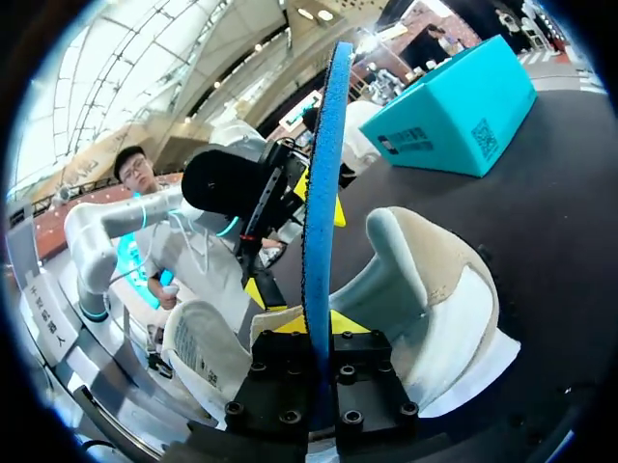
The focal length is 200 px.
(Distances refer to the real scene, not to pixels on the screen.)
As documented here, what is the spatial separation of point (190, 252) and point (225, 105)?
20.832 feet

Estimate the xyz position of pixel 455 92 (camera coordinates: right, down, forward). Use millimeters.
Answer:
(159, -175, 157)

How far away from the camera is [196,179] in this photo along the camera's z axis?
0.530 ft

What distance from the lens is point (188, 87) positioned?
10.775ft

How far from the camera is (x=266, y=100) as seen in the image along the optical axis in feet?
17.461

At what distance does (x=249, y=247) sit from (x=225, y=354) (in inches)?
4.93

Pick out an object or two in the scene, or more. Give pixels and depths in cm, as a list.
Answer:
- insole [320,174]: 6.1 cm

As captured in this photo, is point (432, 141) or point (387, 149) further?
point (387, 149)

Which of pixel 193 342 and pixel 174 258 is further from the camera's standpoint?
pixel 174 258

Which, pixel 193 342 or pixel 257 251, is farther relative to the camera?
pixel 257 251

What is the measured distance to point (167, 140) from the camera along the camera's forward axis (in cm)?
395.6

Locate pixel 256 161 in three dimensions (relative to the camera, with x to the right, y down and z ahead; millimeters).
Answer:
(-66, -75, 184)

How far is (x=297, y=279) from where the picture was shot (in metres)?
0.471

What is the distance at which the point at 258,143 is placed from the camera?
24.8cm

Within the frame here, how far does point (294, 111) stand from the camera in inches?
221.67

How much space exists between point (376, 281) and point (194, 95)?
6.310 m

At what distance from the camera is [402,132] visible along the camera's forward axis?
12.20 inches

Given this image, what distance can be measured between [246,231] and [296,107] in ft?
22.482
